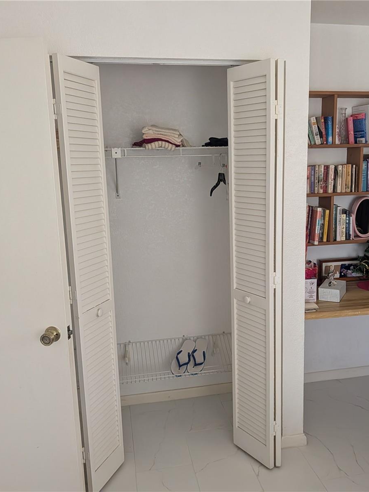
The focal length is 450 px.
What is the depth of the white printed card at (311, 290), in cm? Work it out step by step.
Edge pixels: (311, 278), (311, 302)
Real span: about 14.4 cm
Apparent span = 302 - 278 = 24 px
Distance from the camera = focal length * real span / apparent span = 450 * 14.4 / 24 = 270.0 cm
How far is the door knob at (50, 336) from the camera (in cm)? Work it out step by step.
Edge pixels: (57, 328), (42, 345)
Real span: about 8.9 cm
Apparent span = sqrt((57 - 42)^2 + (345 - 328)^2) = 23 px
Distance from the camera = focal length * real span / apparent span = 450 * 8.9 / 23 = 174.1 cm
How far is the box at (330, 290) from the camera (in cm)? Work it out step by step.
Edge pixels: (318, 290), (346, 290)
Real span: about 17.5 cm
Apparent span = 346 - 318 = 28 px
Distance from the camera = focal length * real span / apparent span = 450 * 17.5 / 28 = 281.2 cm
